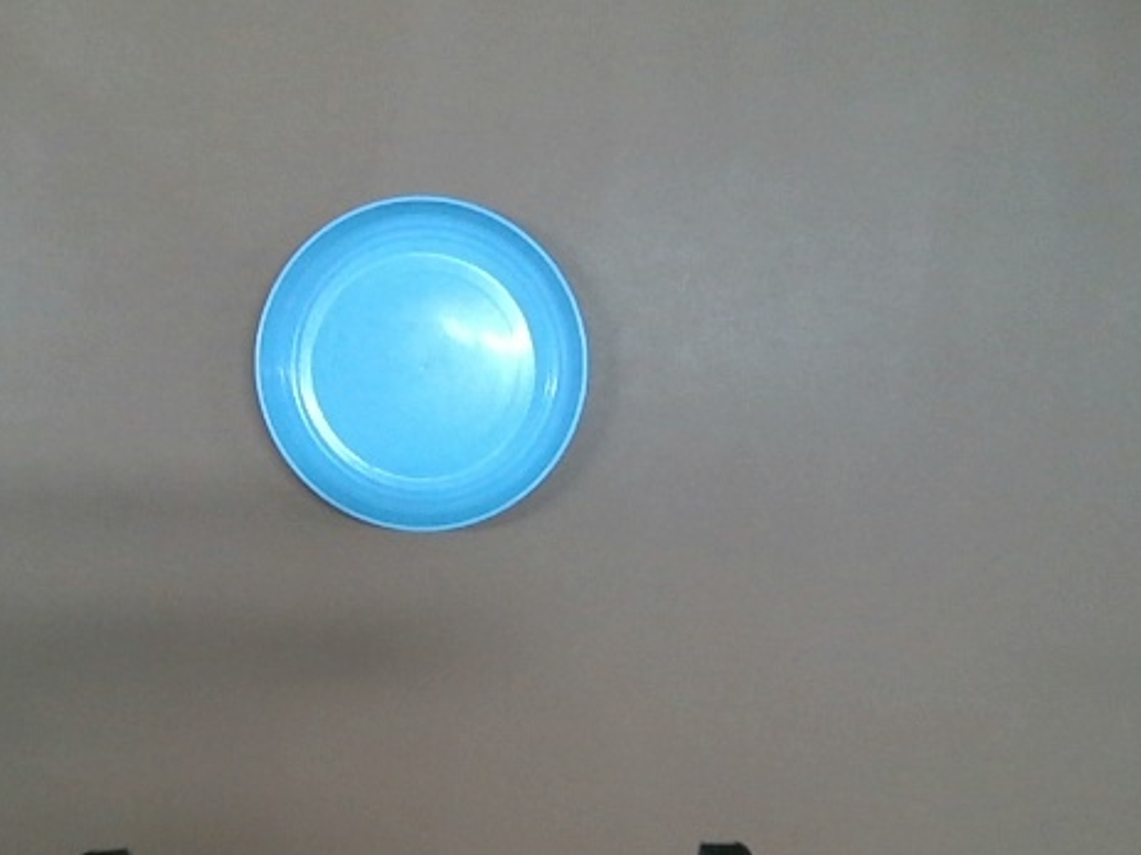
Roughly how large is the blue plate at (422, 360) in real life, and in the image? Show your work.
Actual span: about 19.7 cm
Opposite edges: (421, 198), (421, 530)
Span in pixels = 530 - 198 = 332 px
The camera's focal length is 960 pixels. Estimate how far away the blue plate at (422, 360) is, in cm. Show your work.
Distance from the camera = focal length * actual span / span in pixels = 960 * 19.7 / 332 = 57.0 cm
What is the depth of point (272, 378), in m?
0.57
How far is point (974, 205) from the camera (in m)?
0.57
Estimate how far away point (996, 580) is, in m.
0.60
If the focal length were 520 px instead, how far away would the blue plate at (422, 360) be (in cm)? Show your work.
Distance from the camera = focal length * actual span / span in pixels = 520 * 19.7 / 332 = 30.9 cm
